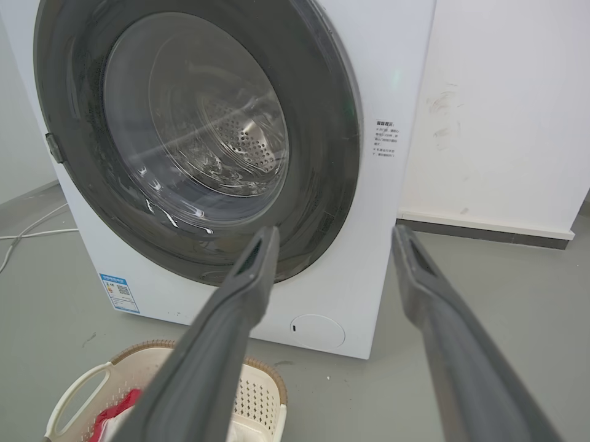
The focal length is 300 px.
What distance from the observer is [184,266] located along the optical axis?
547 mm

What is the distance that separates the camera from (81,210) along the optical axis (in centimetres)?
62.3

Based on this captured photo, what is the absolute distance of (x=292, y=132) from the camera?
0.377m

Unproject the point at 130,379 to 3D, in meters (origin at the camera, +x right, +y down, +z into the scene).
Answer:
(-0.277, 0.269, 0.542)

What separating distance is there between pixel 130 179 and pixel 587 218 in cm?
162.7

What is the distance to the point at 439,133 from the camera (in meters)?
0.911

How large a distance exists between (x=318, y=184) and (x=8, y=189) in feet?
4.401

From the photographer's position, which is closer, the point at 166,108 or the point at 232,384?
the point at 232,384

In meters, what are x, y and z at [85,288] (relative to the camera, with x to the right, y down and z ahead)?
(-0.574, 0.185, 0.895)

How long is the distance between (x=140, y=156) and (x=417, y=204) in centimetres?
86.1

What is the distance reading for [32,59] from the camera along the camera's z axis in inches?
18.98

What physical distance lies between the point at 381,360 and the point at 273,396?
0.276m

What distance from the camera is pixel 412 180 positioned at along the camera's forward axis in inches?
39.66

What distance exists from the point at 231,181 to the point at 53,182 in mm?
1162

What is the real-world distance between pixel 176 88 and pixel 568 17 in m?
0.940

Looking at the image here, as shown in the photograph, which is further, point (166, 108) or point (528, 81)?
point (528, 81)

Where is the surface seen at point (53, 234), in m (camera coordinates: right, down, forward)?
(-0.840, 0.046, 1.137)

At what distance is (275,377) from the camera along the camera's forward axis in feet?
1.583

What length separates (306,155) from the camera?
0.376m

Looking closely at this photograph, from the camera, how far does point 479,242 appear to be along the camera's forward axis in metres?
1.028

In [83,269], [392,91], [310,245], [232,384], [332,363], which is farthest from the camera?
[83,269]

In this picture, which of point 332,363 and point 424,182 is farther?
point 424,182

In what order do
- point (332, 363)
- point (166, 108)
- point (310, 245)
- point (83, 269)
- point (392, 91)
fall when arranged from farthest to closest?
1. point (83, 269)
2. point (332, 363)
3. point (166, 108)
4. point (310, 245)
5. point (392, 91)
